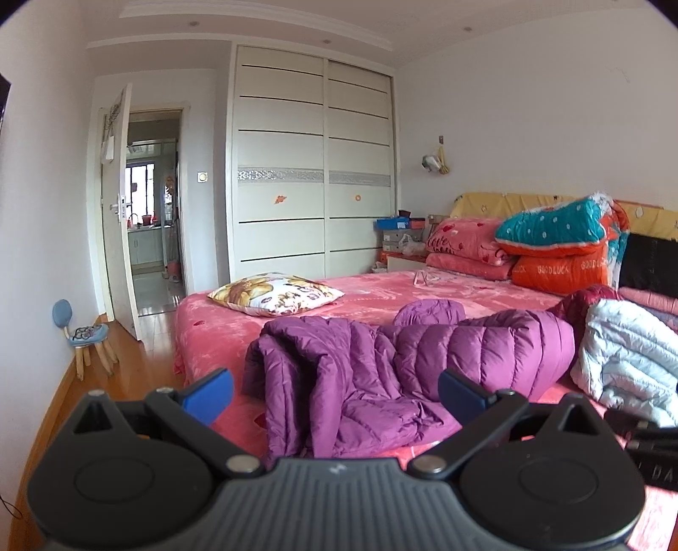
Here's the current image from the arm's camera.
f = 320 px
Which sits closer to the camera, the spot at pixel (x=283, y=182) or the spot at pixel (x=429, y=343), in this frame?
The spot at pixel (x=429, y=343)

Give me the range from the camera to the spot at pixel (x=224, y=162). Answer in cm. Roughly is fine. Write numbers in words.
Two hundred eight centimetres

is the spot at pixel (x=207, y=230) behind the spot at pixel (x=503, y=119) depth-wise
Write 1 for yes and 0 for no.
1

